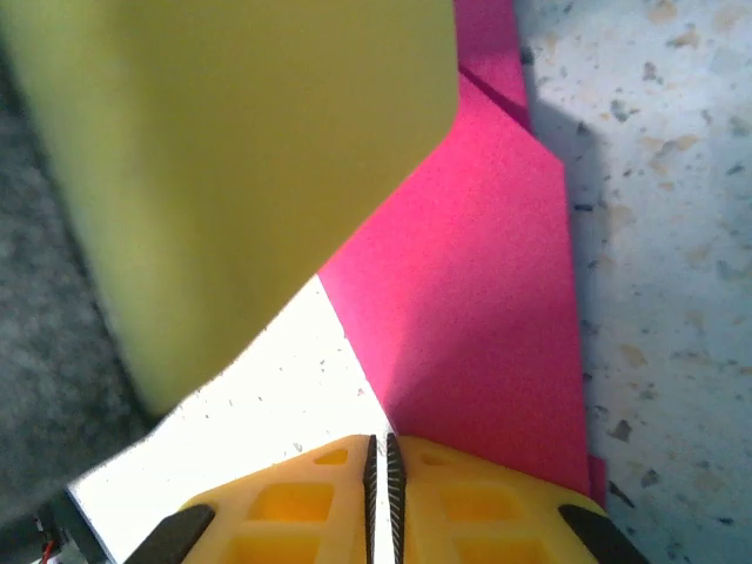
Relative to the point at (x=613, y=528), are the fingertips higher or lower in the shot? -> Higher
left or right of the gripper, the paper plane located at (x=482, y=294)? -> Right
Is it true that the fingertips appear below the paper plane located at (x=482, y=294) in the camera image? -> Yes
